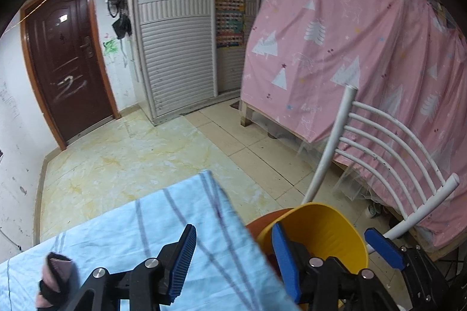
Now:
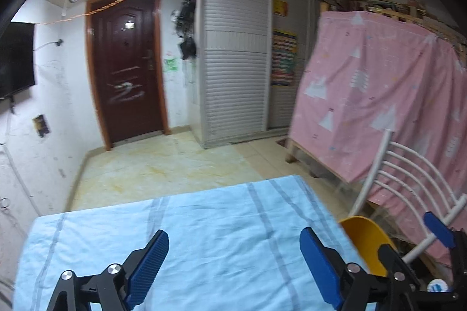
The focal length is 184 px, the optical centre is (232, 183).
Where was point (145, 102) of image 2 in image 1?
[90, 91]
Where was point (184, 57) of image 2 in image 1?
[119, 36]
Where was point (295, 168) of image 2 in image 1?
[251, 131]
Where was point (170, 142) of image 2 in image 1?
[120, 126]
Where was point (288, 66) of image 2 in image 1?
[236, 26]
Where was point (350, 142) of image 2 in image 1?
[309, 99]
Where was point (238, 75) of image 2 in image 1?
[180, 43]
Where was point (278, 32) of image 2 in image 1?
out of view
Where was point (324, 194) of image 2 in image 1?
[285, 155]
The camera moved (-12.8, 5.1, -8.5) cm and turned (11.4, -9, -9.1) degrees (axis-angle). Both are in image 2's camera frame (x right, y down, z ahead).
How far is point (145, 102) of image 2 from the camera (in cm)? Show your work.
Match in image 1: (90, 91)
Lens distortion: too large to triangulate
Depth ≈ 191.0 cm
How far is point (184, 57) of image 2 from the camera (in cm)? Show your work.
Match in image 1: (119, 36)
Lens distortion: too large to triangulate
Depth ≈ 136.9 cm
